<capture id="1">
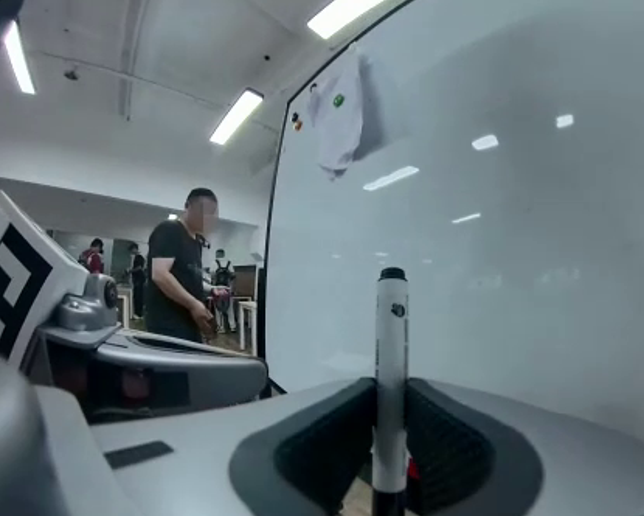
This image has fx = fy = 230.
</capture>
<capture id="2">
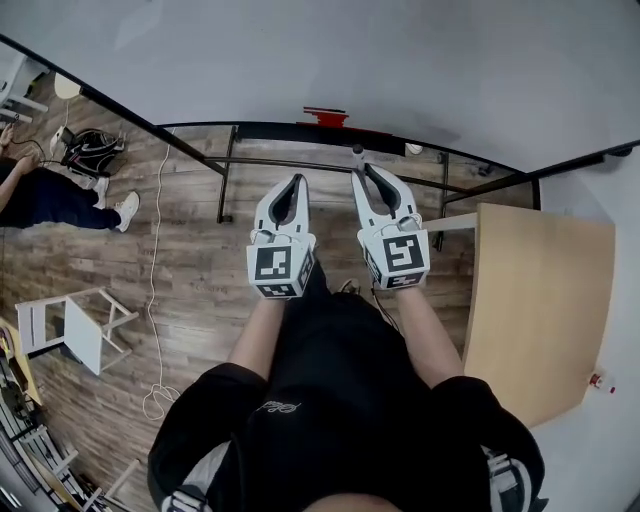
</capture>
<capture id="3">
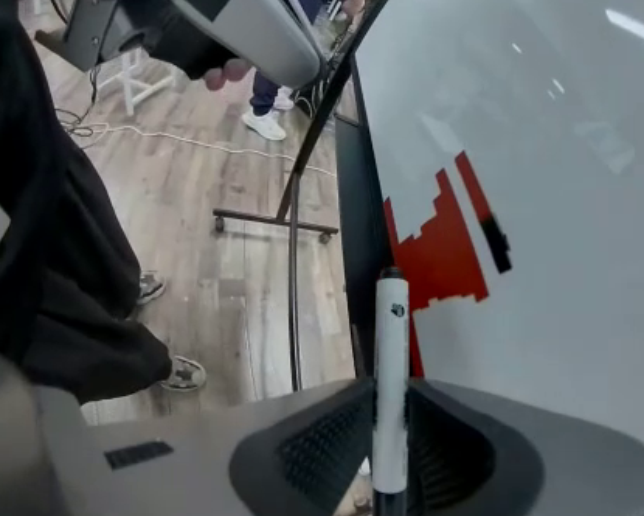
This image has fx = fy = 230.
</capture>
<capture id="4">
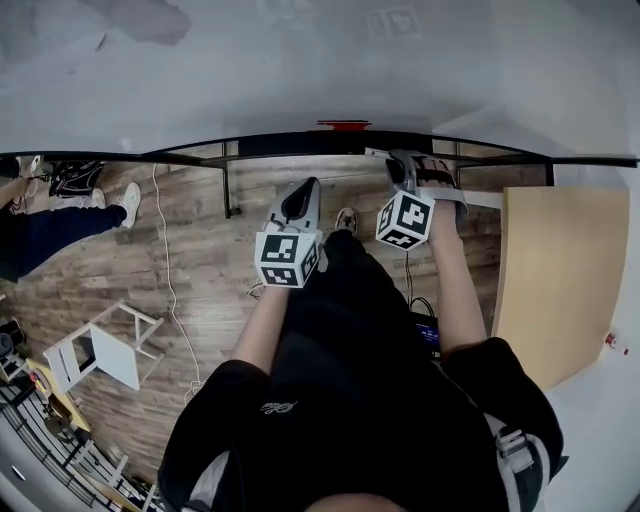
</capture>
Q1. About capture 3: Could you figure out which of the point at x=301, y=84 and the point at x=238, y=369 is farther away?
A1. point at x=238, y=369

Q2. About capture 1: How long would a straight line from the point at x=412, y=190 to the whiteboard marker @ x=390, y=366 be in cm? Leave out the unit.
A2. 24.9

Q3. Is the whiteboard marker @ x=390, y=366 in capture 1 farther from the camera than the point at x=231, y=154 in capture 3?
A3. Nope.

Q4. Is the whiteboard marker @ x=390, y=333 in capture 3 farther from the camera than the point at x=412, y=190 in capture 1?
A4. Nope.

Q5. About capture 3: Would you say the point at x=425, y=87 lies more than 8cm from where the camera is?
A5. Yep.

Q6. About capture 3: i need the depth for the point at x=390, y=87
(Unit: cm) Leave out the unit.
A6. 26.0

